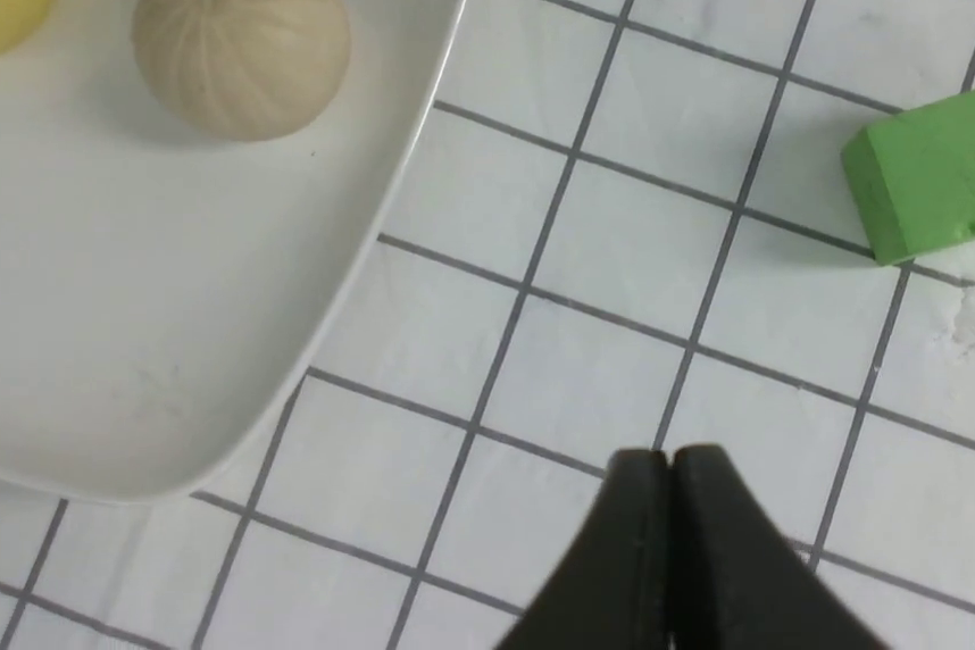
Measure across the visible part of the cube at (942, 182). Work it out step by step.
Actual size: about 3.5 cm
Opposite edges: (918, 107), (963, 243)
Size in the image = sqrt((963 - 918)^2 + (243 - 107)^2) = 143 px
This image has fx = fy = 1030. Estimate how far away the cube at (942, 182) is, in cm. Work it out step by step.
Distance = focal length * actual size / size in the image = 1030 * 3.5 / 143 = 25.2 cm
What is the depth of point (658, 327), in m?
0.29
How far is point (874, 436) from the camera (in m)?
0.28
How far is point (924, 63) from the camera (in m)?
0.29
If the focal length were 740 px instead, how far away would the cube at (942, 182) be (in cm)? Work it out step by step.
Distance = focal length * actual size / size in the image = 740 * 3.5 / 143 = 18.1 cm
